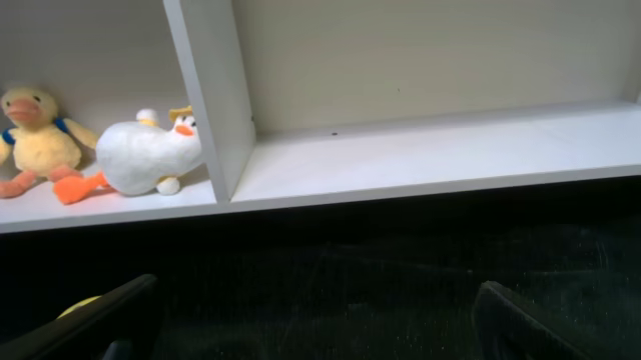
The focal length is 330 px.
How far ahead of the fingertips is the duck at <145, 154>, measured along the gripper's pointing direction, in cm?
21.6 cm
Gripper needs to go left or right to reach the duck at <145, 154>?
Left
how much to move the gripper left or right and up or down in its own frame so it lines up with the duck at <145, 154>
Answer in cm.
Left by 17.2 cm; down by 5.2 cm
